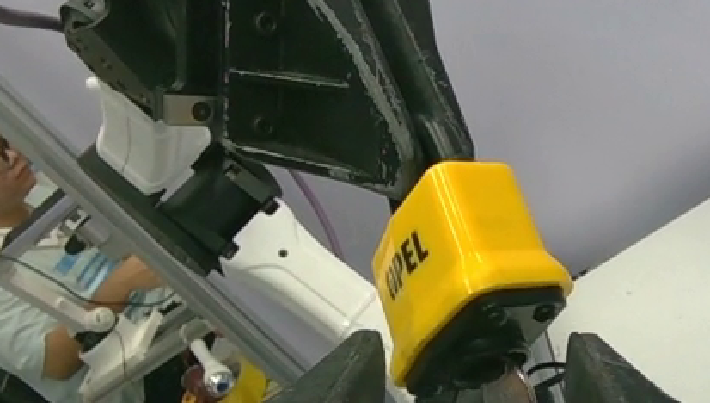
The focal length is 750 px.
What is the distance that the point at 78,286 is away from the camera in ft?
4.77

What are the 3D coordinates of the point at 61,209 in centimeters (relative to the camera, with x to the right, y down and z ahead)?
(-34.7, 1.2, 97.3)

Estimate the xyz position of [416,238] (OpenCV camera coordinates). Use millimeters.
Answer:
(14, 8, 159)

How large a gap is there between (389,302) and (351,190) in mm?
652

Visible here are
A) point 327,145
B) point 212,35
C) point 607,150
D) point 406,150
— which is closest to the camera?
point 406,150

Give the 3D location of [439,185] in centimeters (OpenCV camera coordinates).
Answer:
(1.8, -0.3, 15.6)

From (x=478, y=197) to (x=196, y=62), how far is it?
12.2cm

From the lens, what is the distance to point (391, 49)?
0.657 feet

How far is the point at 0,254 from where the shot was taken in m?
0.94

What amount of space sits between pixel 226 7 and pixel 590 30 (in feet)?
1.89

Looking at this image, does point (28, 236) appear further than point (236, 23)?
Yes

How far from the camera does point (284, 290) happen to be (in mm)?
587

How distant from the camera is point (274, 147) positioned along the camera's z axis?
0.23m

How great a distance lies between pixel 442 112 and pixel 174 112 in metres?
0.10

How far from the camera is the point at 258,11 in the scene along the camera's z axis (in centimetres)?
22.9

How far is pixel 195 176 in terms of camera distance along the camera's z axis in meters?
0.60

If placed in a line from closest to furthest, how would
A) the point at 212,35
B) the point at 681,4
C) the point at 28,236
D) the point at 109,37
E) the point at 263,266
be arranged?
the point at 212,35 → the point at 109,37 → the point at 263,266 → the point at 681,4 → the point at 28,236

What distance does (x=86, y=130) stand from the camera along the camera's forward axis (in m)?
0.78

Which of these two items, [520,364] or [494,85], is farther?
[494,85]

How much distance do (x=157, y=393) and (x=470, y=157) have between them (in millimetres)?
1553

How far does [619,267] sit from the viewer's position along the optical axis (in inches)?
30.07

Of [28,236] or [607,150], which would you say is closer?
[607,150]

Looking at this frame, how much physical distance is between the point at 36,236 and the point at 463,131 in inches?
34.41
